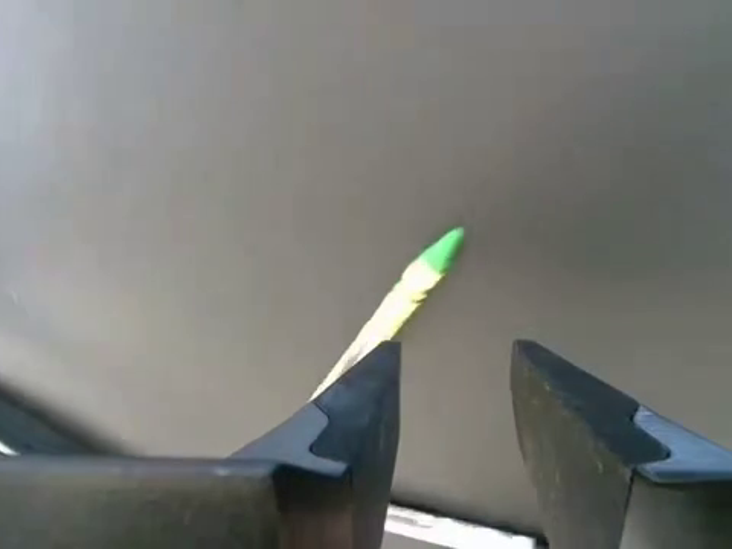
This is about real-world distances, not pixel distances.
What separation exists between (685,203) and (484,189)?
0.159 feet

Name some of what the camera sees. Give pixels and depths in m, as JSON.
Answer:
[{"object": "green-tipped crayon", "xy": [414, 287], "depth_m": 0.150}]

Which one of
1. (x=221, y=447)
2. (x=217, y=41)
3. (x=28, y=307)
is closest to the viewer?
(x=217, y=41)

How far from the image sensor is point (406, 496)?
18.0 centimetres

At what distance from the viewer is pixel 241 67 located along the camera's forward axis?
153 millimetres

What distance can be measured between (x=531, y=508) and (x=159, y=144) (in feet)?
0.581

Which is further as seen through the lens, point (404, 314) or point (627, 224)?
point (404, 314)

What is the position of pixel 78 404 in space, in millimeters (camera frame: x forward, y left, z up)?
(255, 144, -66)

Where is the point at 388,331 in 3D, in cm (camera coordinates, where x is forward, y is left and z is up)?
(15.9, -0.7, -1.8)

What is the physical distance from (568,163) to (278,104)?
0.283 ft

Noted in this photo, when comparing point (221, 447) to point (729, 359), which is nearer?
point (729, 359)

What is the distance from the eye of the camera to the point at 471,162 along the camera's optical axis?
0.431ft

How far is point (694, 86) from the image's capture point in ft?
0.343

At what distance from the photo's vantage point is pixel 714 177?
0.108 metres

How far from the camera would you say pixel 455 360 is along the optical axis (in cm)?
15.3

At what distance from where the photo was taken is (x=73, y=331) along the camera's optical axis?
9.26 inches

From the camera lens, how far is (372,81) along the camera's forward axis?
0.136 metres

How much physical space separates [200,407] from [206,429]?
1.1cm
